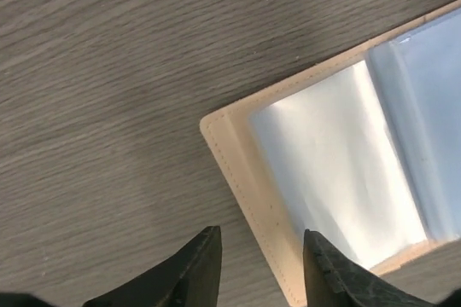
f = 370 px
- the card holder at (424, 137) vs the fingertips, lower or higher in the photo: higher
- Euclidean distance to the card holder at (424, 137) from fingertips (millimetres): 88
